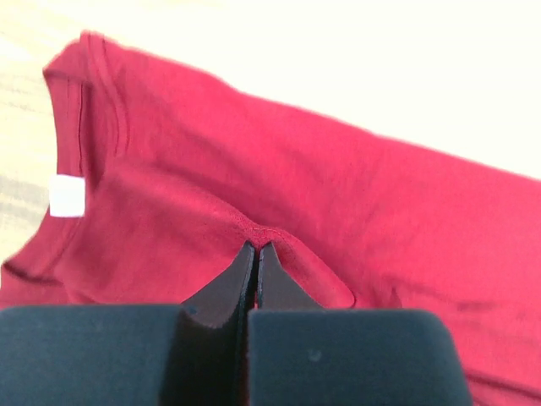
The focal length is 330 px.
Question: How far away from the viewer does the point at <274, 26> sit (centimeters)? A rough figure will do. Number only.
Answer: 23

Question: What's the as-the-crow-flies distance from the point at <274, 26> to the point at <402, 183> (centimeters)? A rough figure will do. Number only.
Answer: 14

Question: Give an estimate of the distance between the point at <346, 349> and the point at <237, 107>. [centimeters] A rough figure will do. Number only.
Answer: 22

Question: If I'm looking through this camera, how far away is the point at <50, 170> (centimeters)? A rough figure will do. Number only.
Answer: 24

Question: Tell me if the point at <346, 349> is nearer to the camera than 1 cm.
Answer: No

